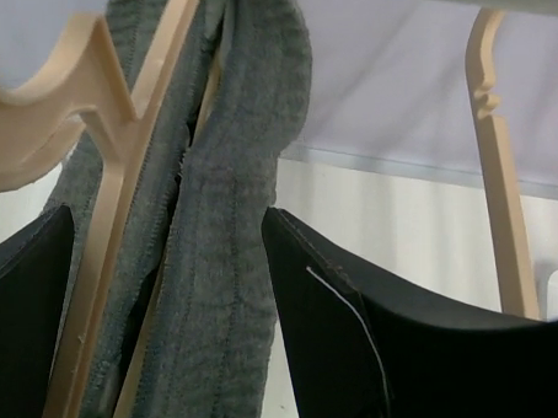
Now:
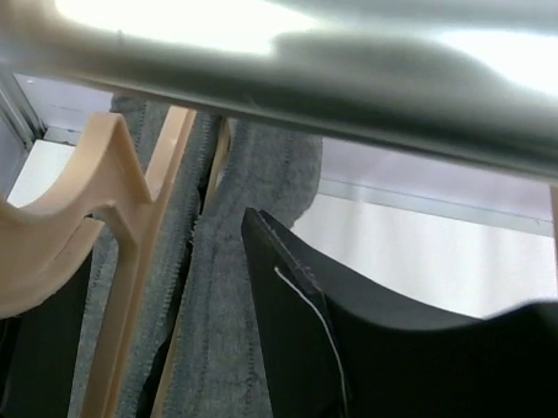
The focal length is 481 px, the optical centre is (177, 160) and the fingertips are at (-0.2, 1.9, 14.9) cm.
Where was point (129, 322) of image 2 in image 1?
[113, 242]
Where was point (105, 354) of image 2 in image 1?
[88, 269]
